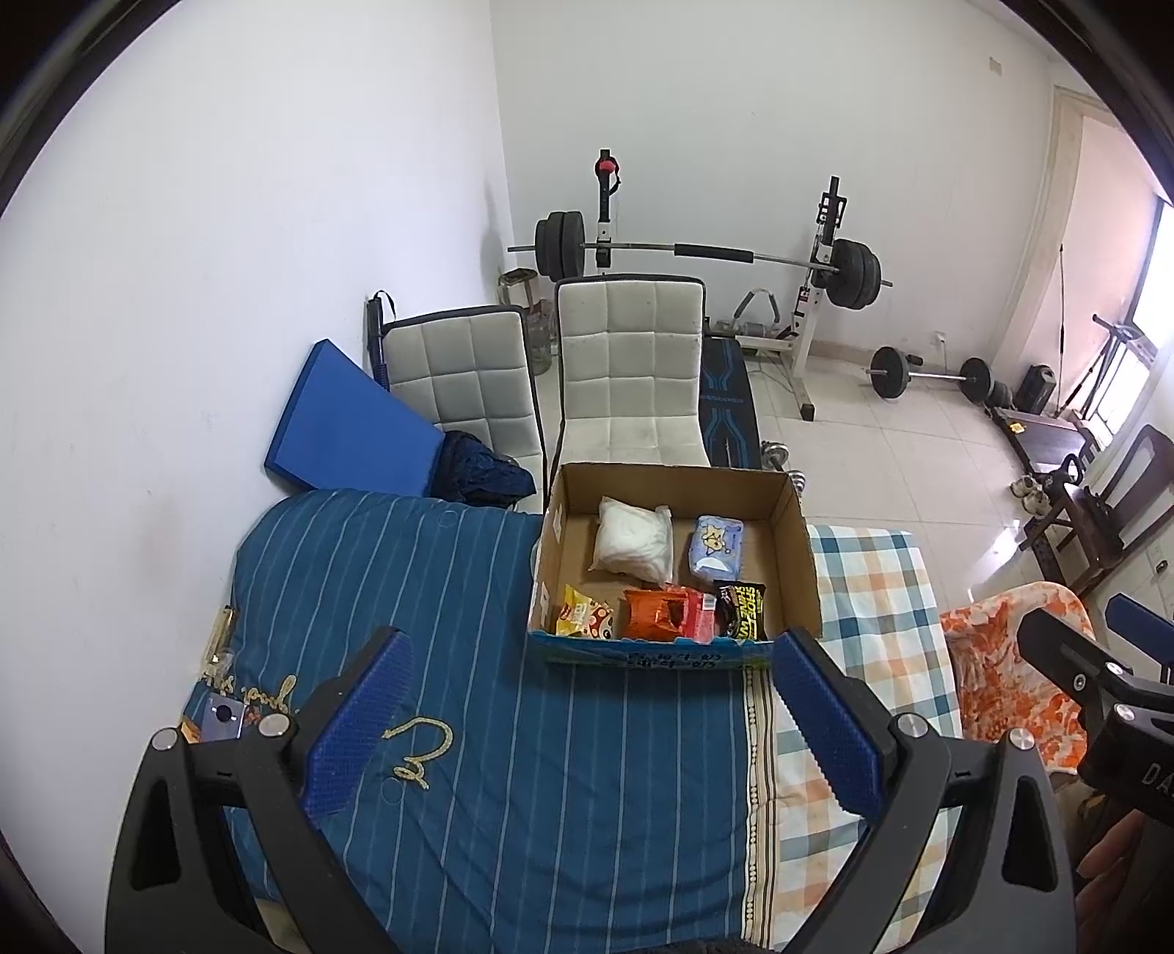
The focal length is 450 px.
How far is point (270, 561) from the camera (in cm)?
57.5
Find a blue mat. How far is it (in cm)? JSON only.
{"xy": [344, 422], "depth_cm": 79.9}
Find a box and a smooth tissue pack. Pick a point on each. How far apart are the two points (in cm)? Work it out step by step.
Box: pixel (795, 557), depth: about 54.3 cm
Smooth tissue pack: pixel (717, 545), depth: about 59.7 cm
Difference in the image plane: about 9.5 cm
Depth difference = 59.7 - 54.3 = 5.4 cm
Straight-line distance = sqrt(difference in the image plane^2 + depth difference^2) = sqrt(9.5^2 + 5.4^2) = 10.9 cm
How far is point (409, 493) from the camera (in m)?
0.969
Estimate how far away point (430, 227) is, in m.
1.151
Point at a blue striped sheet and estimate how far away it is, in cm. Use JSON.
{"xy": [513, 770], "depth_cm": 45.2}
